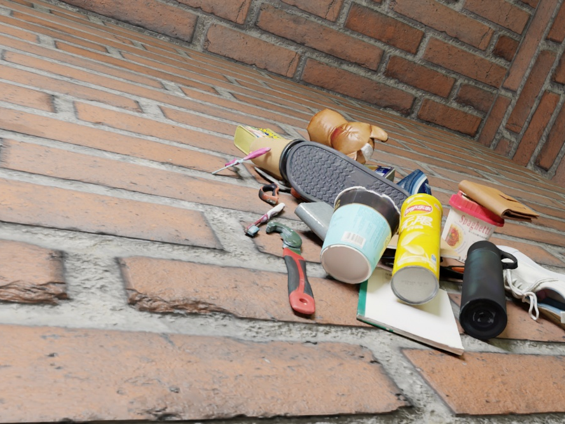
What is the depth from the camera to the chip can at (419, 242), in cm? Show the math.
Edge pixels: (419, 193), (414, 304)
True size across the view ~ 17.4 cm
Apparent size = sqrt((419 - 414)**2 + (304 - 193)**2) = 111 px
Focal length ~ 580 px
Depth = focal length * true size / apparent size = 580 * 17.4 / 111 = 90.9 cm
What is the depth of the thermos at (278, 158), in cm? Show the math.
Edge pixels: (253, 140), (303, 140)
True size across the view ~ 10.3 cm
Apparent size = 303 - 253 = 50 px
Depth = focal length * true size / apparent size = 580 * 10.3 / 50 = 119.5 cm
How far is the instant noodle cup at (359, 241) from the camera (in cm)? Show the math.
Edge pixels: (374, 191), (344, 282)
True size across the view ~ 14.4 cm
Apparent size = sqrt((374 - 344)**2 + (282 - 191)**2) = 96 px
Depth = focal length * true size / apparent size = 580 * 14.4 / 96 = 87.0 cm
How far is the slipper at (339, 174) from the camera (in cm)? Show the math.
Edge pixels: (287, 150), (400, 207)
True size across the view ~ 24.7 cm
Apparent size = sqrt((400 - 287)**2 + (207 - 150)**2) = 127 px
Depth = focal length * true size / apparent size = 580 * 24.7 / 127 = 112.8 cm
